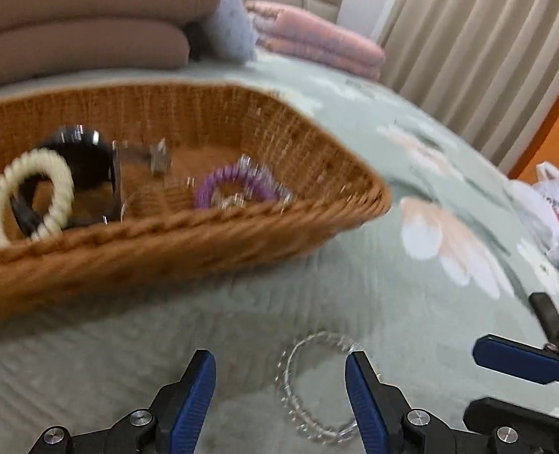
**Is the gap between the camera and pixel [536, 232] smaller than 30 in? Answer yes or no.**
Yes

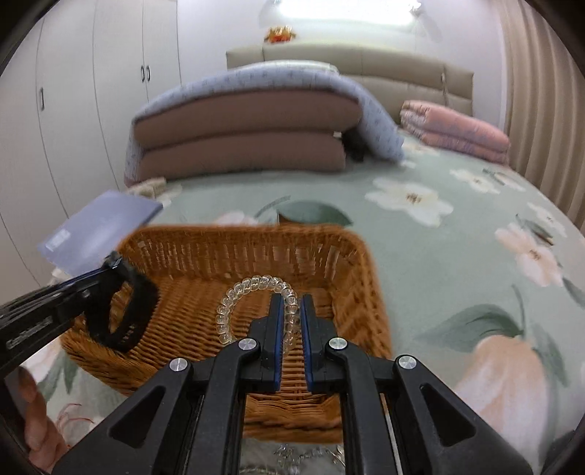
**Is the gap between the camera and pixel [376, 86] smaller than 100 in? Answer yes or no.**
Yes

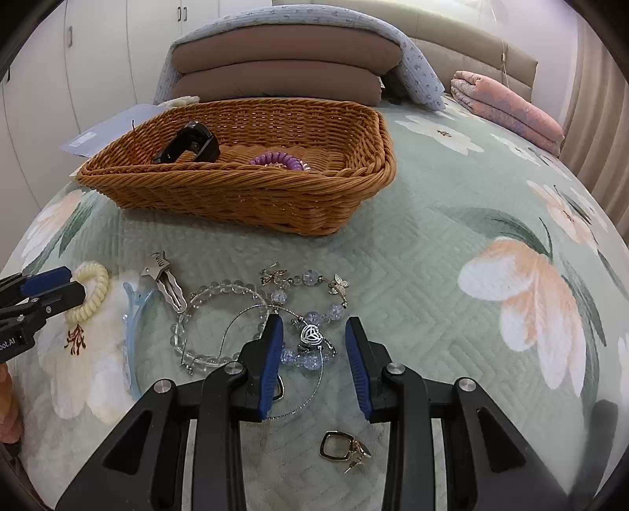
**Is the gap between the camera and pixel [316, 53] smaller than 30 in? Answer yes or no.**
Yes

